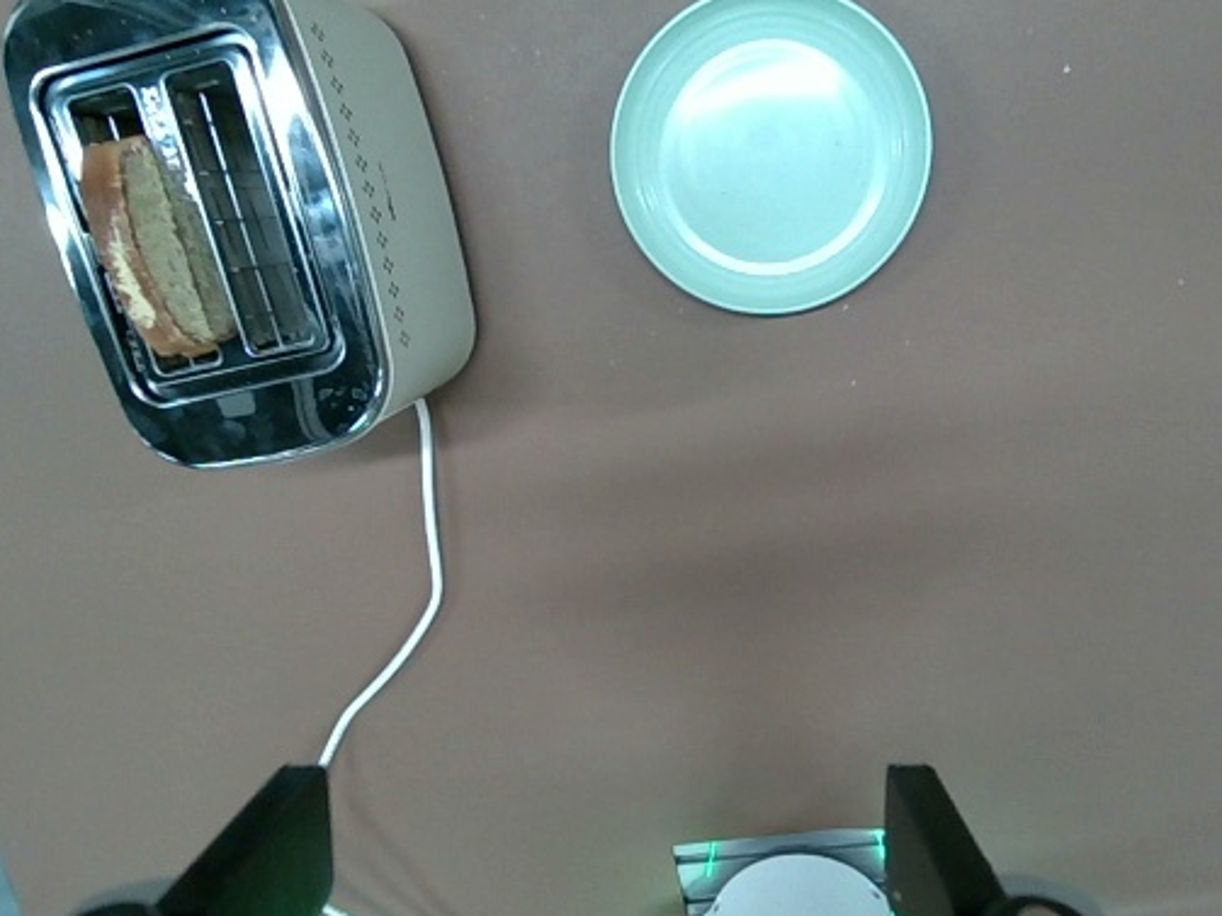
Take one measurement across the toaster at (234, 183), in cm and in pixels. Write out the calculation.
True size ≈ 21.7 cm
Opposite edges: (54, 238), (429, 125)
Apparent size = √((429 - 54)² + (238 - 125)²) = 392 px
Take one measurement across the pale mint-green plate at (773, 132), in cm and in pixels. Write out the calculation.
True size ≈ 19.8 cm
Opposite edges: (611, 148), (931, 148)
Apparent size = 931 - 611 = 320 px
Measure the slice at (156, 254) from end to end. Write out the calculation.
True size ≈ 10.3 cm
Opposite edges: (114, 141), (194, 355)
Apparent size = √((194 - 114)² + (355 - 141)²) = 228 px
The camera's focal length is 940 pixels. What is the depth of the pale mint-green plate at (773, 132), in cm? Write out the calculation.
Distance from the camera = focal length · true size / apparent size = 940 · 19.8 / 320 = 58.2 cm
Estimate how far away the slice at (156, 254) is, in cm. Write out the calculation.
Distance from the camera = focal length · true size / apparent size = 940 · 10.3 / 228 = 42.5 cm
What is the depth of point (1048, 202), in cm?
59.9
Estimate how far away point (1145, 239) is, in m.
0.600
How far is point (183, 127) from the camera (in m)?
0.454
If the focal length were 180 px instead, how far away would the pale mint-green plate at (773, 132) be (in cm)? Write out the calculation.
Distance from the camera = focal length · true size / apparent size = 180 · 19.8 / 320 = 11.1 cm
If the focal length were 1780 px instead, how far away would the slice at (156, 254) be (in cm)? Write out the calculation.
Distance from the camera = focal length · true size / apparent size = 1780 · 10.3 / 228 = 80.4 cm
